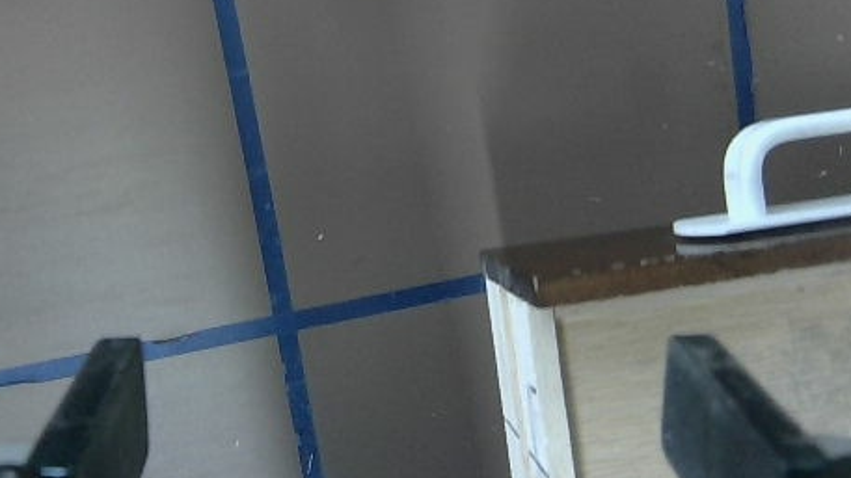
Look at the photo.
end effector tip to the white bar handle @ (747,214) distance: 17.1 cm
